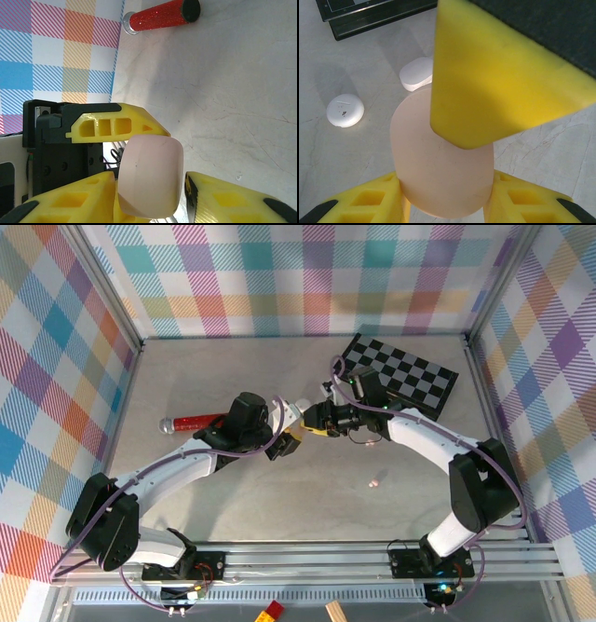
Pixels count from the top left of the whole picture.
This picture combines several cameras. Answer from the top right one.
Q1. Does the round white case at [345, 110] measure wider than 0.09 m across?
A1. no

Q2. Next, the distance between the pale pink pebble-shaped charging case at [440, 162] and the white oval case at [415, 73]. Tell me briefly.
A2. 0.215 m or so.

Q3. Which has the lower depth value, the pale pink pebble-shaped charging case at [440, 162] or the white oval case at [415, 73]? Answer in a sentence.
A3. The nearer one is the pale pink pebble-shaped charging case.

